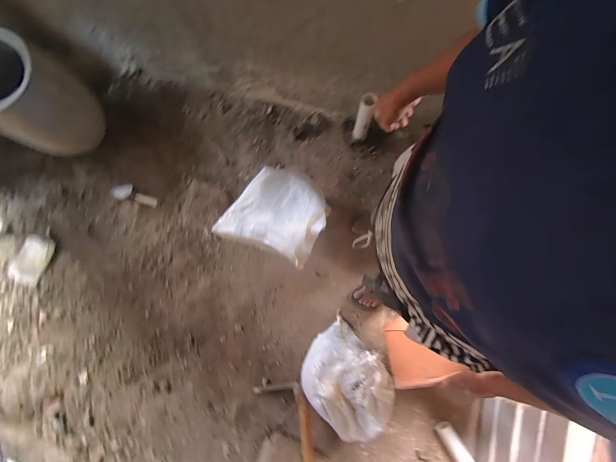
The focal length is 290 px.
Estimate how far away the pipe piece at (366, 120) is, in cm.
131.4
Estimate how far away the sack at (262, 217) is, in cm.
109.9
